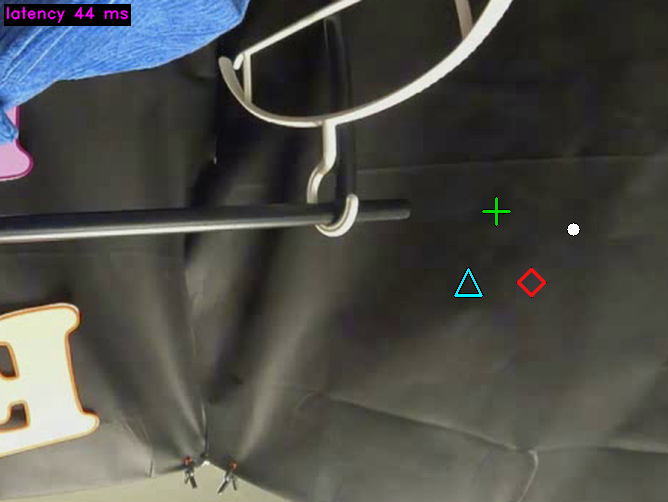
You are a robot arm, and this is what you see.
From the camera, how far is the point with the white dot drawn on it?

about 44.9 cm

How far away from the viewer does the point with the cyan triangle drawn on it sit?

about 54.1 cm

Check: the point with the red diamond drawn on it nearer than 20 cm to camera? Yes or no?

no

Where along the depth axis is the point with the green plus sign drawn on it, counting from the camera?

about 50.2 cm

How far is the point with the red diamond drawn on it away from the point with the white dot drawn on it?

about 8.0 cm

